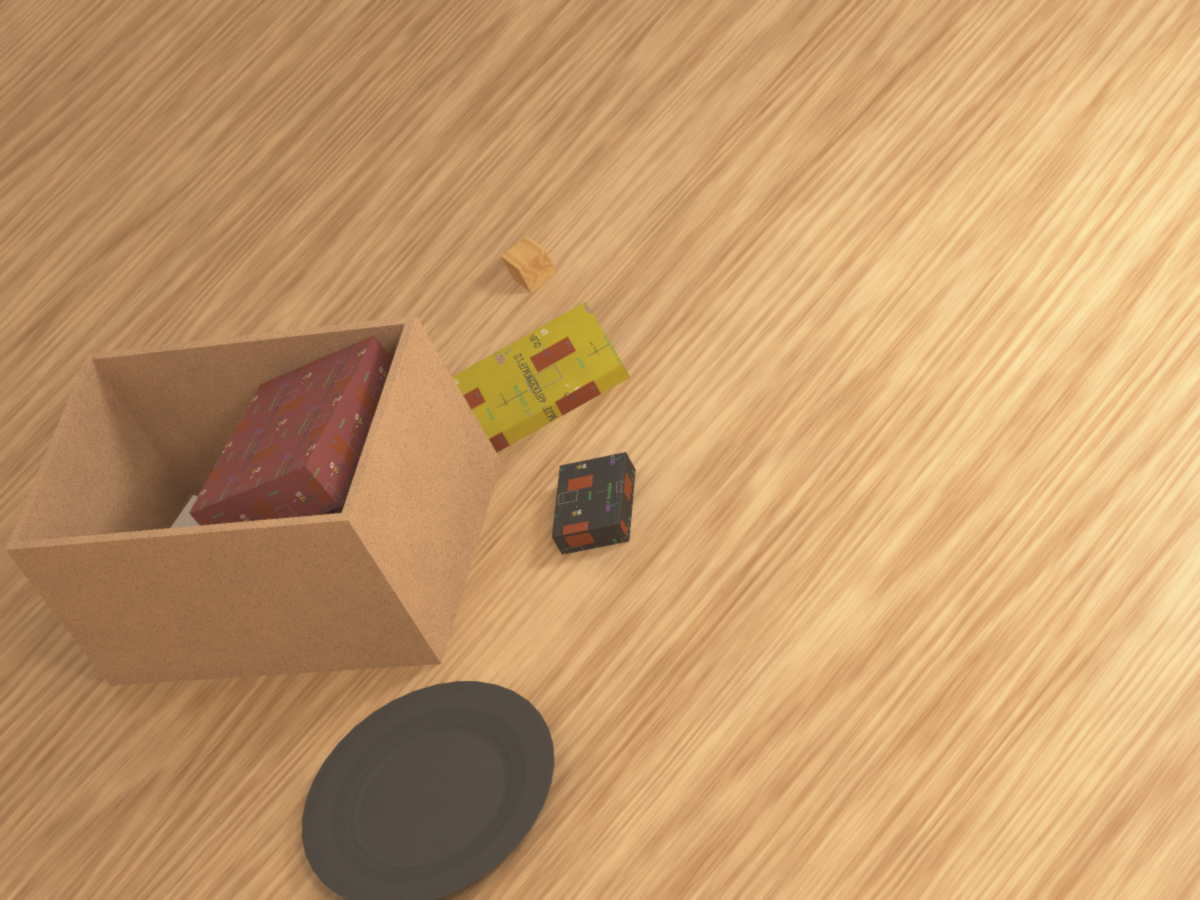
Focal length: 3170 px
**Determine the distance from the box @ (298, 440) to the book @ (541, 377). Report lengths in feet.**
They're about 1.1 feet apart.

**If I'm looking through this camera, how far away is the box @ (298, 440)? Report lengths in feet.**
Depth: 9.9 feet.

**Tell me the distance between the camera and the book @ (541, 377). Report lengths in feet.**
That's 10.7 feet.

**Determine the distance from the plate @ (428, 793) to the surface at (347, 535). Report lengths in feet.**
My estimate is 0.8 feet.

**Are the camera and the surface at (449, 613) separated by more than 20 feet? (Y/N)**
N

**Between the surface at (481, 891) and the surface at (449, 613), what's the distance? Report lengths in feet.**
They're about 1.1 feet apart.

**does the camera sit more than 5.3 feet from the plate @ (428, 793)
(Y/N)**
Y

